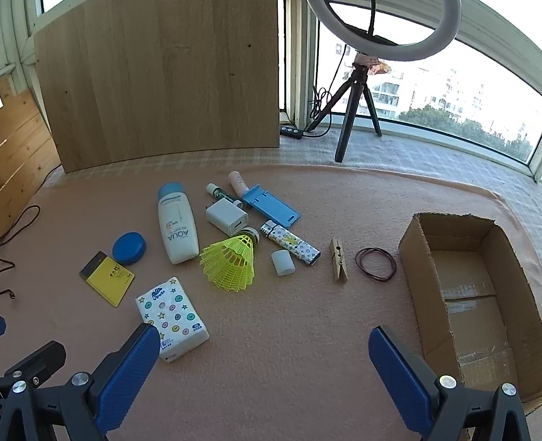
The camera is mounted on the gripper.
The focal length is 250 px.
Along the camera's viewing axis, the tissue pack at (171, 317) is 21.7cm out.
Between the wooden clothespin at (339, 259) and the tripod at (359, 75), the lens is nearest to the wooden clothespin.
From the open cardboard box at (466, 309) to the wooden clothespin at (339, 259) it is 18.7cm.
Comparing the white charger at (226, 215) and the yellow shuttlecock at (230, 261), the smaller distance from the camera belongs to the yellow shuttlecock.
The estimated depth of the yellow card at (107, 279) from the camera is 27.6cm.
